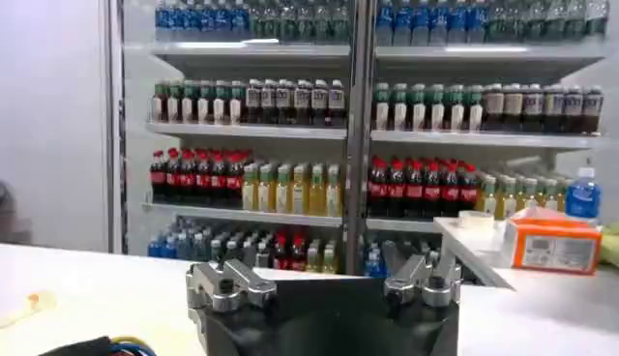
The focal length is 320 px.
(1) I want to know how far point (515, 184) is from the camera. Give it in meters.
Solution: around 1.231 meters
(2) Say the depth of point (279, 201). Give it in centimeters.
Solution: around 135.0 centimeters
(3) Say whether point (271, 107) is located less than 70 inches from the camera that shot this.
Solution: yes
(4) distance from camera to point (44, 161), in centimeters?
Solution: around 218.0 centimeters
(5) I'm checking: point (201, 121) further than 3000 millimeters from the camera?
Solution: no
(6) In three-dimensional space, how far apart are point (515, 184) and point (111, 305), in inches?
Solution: around 52.6 inches
